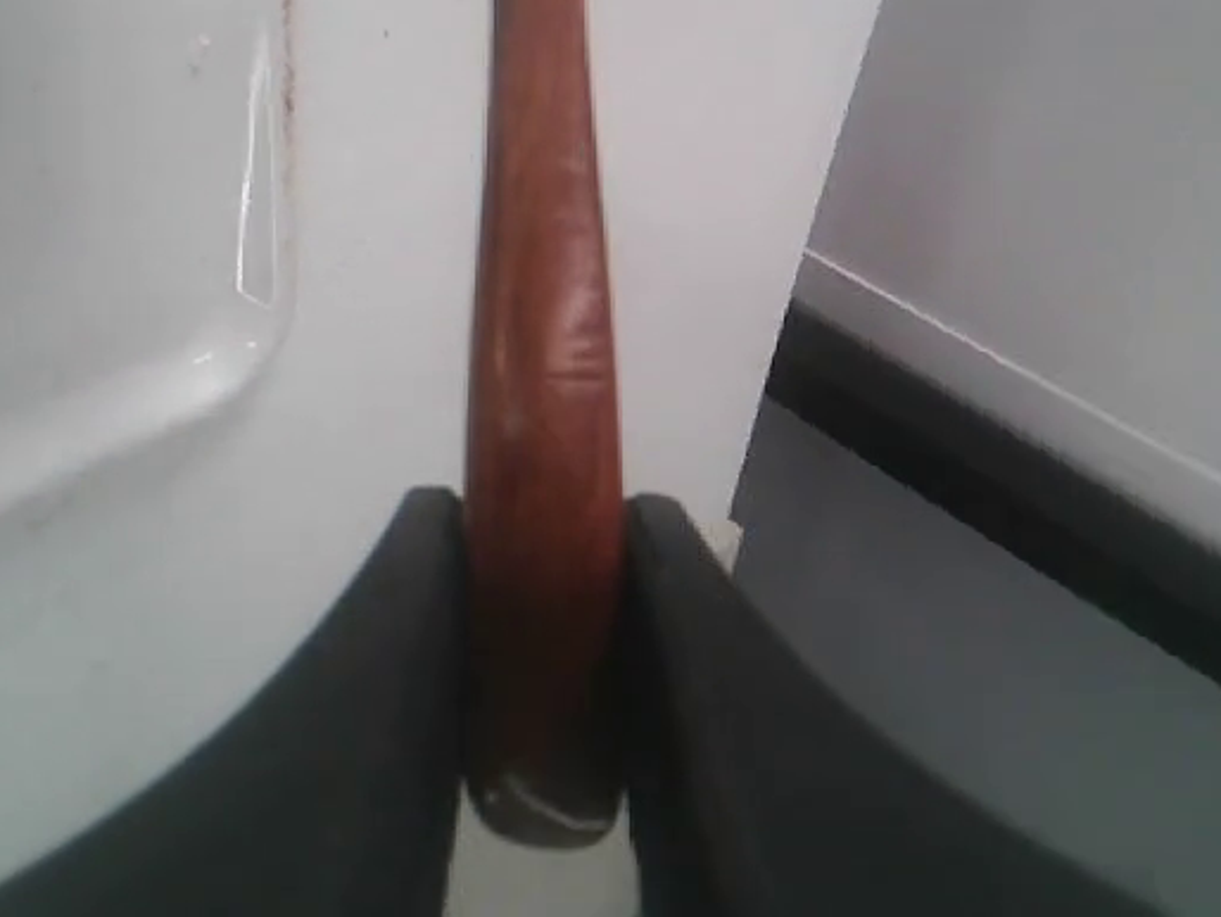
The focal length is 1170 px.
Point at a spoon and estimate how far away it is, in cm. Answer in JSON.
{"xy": [542, 229], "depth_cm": 10.9}
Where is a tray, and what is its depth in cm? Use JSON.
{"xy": [27, 157], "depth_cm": 25.1}
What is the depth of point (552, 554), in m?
0.102
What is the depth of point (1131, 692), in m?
0.793
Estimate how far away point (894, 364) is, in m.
0.833
